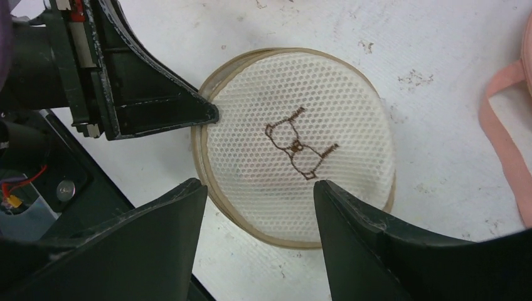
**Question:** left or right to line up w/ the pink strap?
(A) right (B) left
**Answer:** (A)

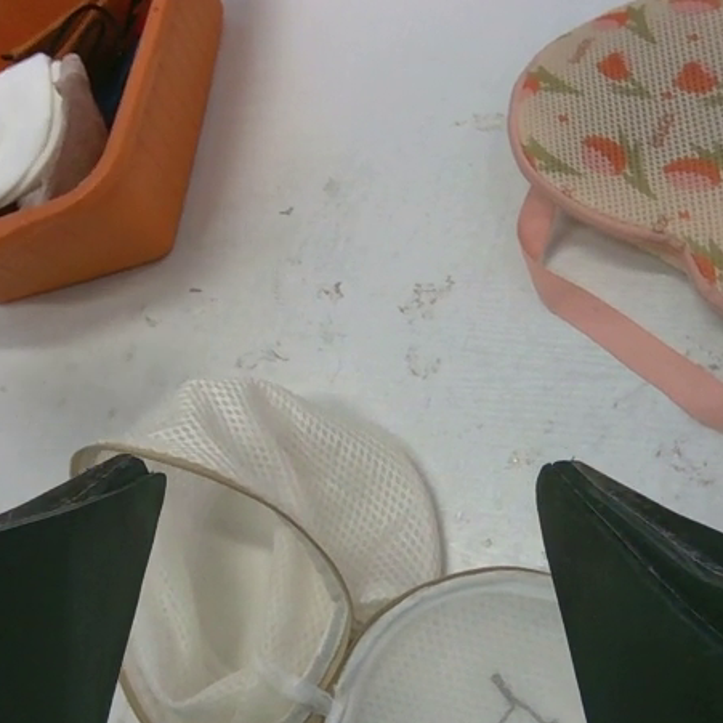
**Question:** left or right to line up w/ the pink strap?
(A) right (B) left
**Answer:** (A)

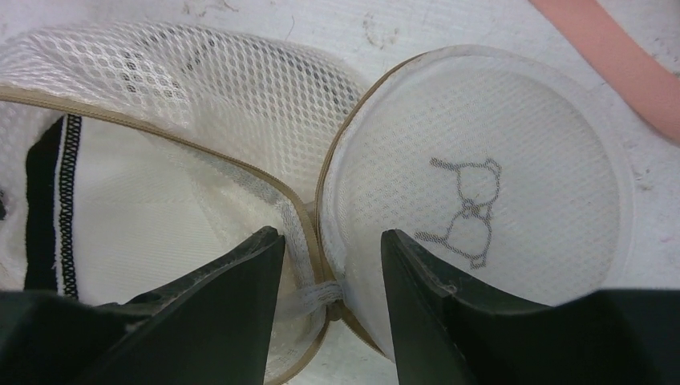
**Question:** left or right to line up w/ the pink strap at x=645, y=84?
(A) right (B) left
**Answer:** (A)

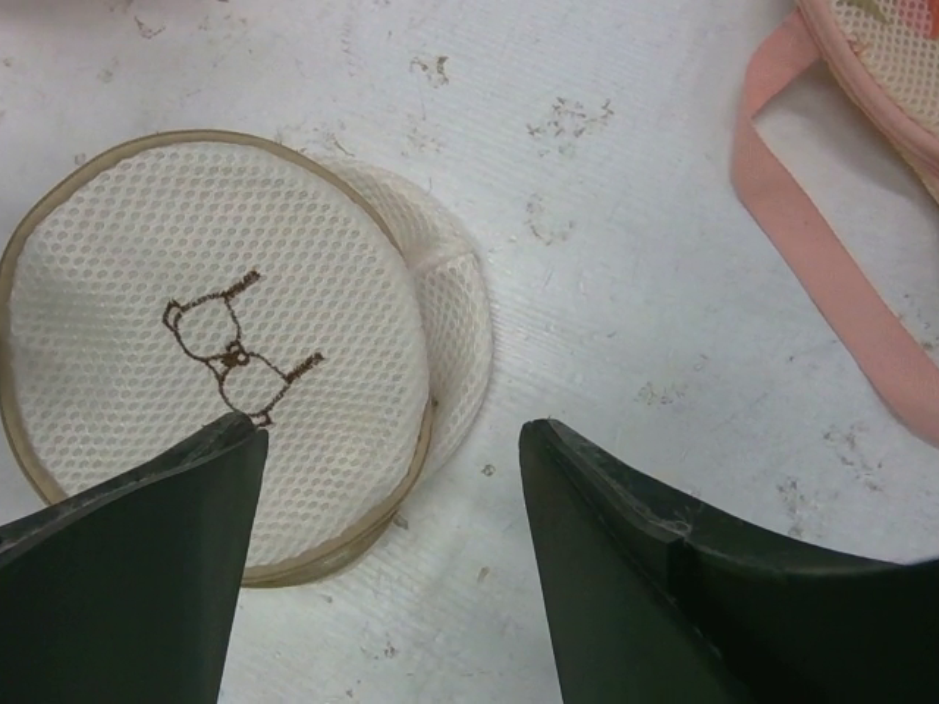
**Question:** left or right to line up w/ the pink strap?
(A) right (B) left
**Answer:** (A)

